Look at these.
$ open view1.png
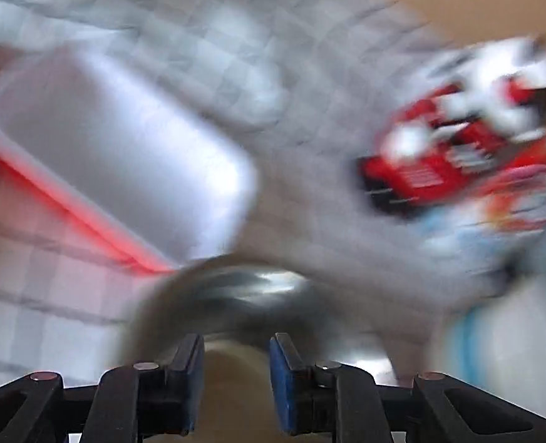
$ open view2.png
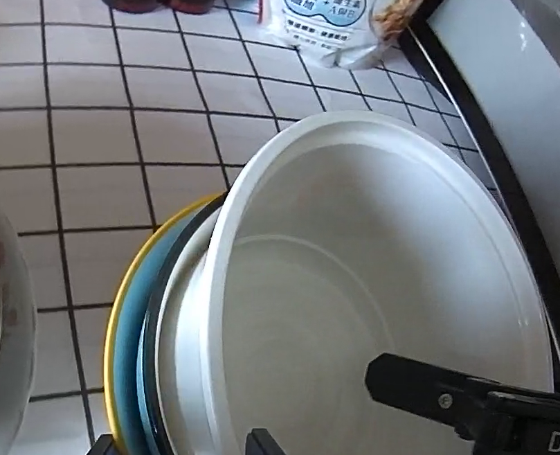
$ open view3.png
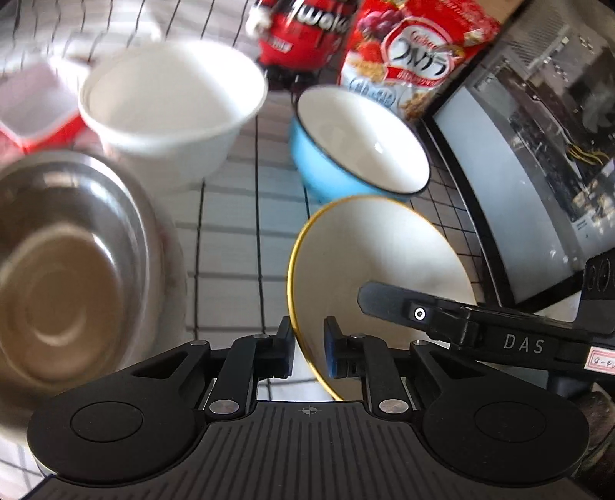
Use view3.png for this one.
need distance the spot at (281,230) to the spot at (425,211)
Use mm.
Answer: ~198 mm
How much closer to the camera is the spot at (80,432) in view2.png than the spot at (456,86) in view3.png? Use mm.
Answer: 165 mm
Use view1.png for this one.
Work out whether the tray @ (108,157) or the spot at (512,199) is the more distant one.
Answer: the spot at (512,199)
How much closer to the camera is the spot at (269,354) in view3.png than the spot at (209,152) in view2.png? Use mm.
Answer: 201 mm
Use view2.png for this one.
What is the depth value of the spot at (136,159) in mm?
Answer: ~270 mm
